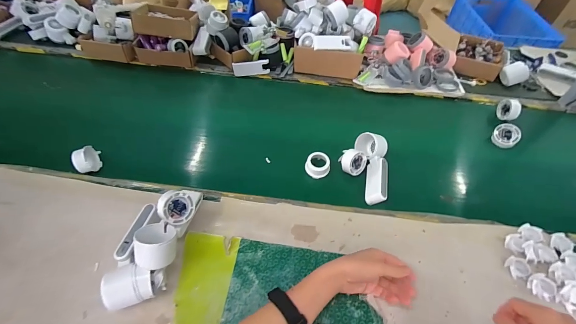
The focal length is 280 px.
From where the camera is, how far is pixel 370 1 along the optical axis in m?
1.970

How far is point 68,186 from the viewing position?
51.8 cm

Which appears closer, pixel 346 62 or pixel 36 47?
pixel 346 62

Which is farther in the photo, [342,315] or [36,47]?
[36,47]

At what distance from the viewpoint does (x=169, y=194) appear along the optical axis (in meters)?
0.456

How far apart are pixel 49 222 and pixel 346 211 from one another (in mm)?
528

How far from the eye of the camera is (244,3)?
2456 mm

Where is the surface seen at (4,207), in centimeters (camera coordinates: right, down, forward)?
(-57.2, 9.3, 57.3)

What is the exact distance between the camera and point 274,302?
39.9cm

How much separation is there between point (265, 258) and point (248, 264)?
0.101 ft

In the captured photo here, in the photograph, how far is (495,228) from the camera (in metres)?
0.545

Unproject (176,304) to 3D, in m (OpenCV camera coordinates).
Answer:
(-0.173, 0.220, 0.439)

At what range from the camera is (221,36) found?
79.4cm

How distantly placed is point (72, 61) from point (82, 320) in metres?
0.835

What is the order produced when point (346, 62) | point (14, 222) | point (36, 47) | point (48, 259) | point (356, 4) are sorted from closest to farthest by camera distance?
point (14, 222) < point (48, 259) < point (346, 62) < point (36, 47) < point (356, 4)

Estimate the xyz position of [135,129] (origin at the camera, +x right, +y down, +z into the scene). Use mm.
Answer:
(-678, -144, 1263)

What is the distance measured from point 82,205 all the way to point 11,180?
0.140m

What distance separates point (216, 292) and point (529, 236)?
0.572m

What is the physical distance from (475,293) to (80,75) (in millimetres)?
1222

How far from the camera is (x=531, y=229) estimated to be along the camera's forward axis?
53.6cm

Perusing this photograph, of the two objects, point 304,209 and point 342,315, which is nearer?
point 342,315

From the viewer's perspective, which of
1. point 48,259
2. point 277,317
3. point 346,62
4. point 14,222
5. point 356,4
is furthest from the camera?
point 356,4

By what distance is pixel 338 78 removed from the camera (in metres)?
0.827
